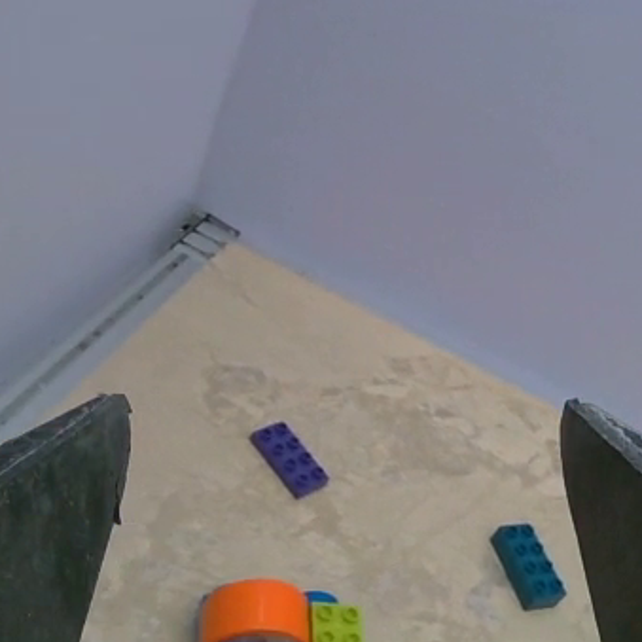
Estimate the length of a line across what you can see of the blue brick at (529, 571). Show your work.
Real size ≈ 6.6 cm
Opposite edges: (507, 526), (548, 607)
Size in pixels = √((548 − 507)² + (607 − 526)²) = 91 px
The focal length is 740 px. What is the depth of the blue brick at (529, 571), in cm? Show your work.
Depth = focal length × real size / size in pixels = 740 × 6.6 / 91 = 53.7 cm
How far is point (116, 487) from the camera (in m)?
0.141
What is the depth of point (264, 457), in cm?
57.4
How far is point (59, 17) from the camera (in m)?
0.427
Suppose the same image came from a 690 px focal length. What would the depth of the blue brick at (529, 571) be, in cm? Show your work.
Depth = focal length × real size / size in pixels = 690 × 6.6 / 91 = 50.0 cm
